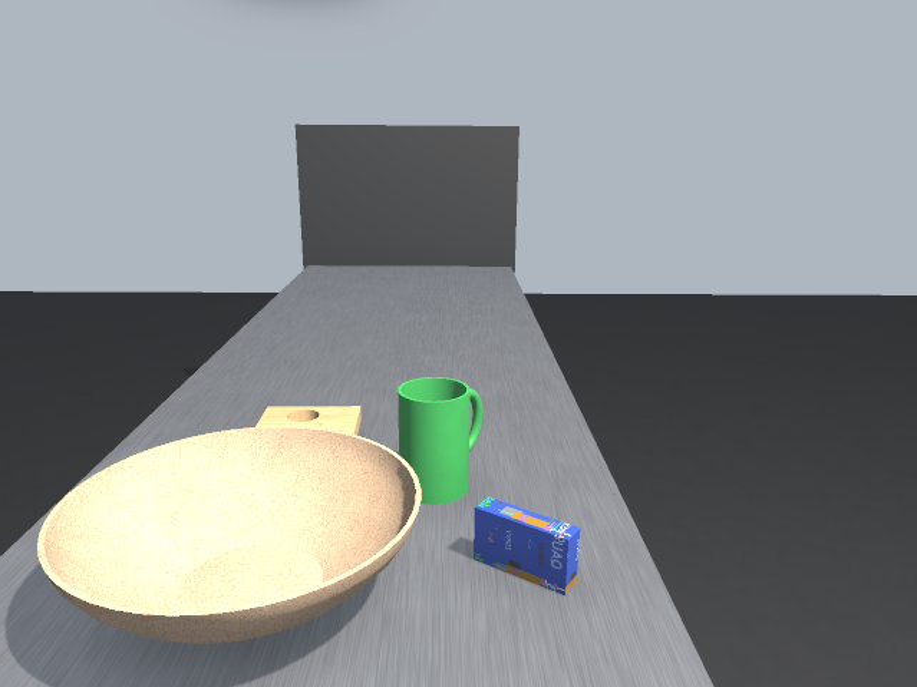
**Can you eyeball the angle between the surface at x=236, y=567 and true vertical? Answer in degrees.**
Roughly 90°

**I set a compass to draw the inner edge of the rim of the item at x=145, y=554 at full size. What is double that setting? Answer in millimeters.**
Roughly 242 mm

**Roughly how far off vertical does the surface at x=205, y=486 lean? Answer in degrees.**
Roughly 46°

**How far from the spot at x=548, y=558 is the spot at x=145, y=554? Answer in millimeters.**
Roughly 296 mm

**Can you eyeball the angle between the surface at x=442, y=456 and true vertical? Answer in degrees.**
Roughly 0°

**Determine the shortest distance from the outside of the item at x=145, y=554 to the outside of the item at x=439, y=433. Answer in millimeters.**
Roughly 45 mm

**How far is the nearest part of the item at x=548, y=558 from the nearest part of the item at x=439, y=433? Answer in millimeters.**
Roughly 79 mm

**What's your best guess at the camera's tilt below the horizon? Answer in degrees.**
Roughly 17°

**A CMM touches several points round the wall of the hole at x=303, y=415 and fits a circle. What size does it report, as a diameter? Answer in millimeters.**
Roughly 36 mm

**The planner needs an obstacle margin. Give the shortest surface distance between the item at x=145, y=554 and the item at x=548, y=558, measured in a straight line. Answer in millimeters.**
Roughly 49 mm

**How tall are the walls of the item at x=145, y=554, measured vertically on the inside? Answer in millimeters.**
Roughly 71 mm

